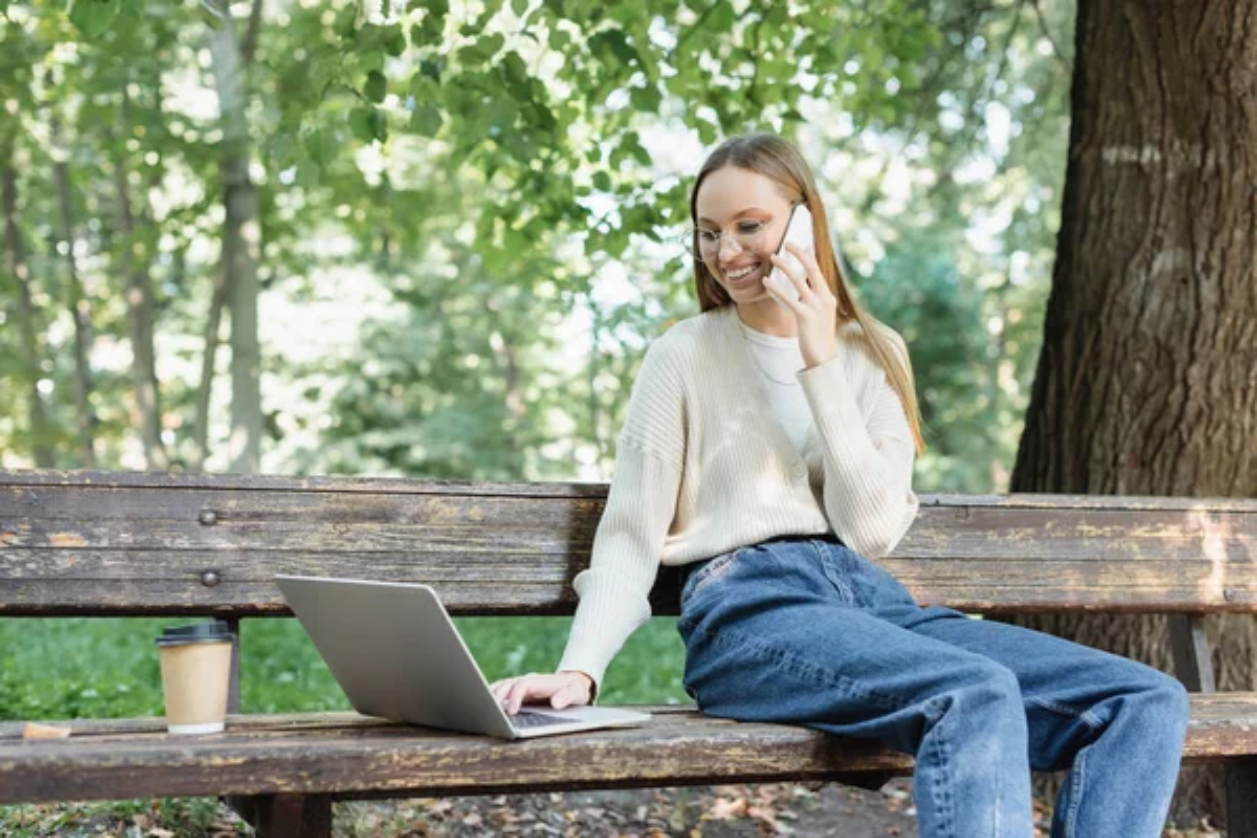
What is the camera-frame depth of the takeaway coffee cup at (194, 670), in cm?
242.6
